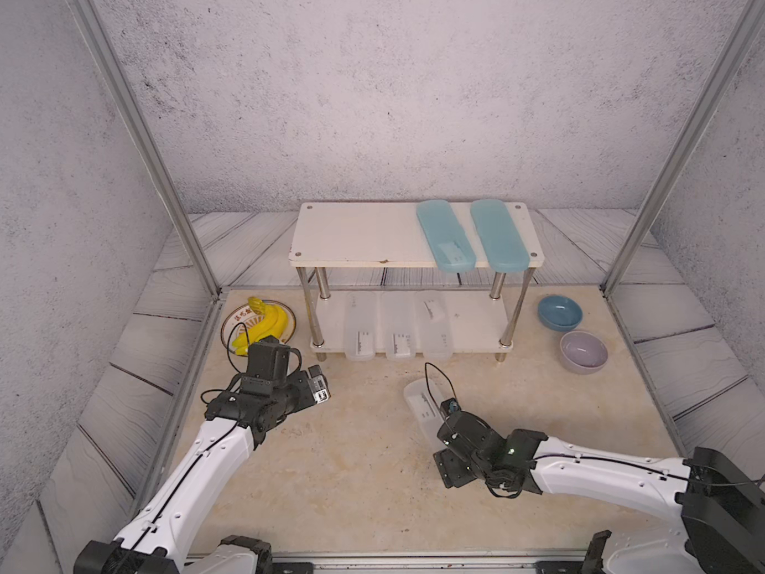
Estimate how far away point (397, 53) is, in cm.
81.5
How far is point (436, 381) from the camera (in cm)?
103.7
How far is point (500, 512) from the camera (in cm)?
83.5
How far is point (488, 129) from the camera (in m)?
0.923
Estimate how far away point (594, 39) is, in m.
0.798
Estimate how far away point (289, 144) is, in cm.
95.1
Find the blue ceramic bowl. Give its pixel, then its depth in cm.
(558, 312), 114.8 cm
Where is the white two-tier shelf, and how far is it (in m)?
(384, 235), 0.860 m
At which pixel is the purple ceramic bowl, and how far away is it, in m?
(583, 352), 1.050 m
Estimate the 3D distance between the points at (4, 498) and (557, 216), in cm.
122.9
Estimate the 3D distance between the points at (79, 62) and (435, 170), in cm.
71.8
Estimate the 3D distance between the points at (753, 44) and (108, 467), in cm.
145.2
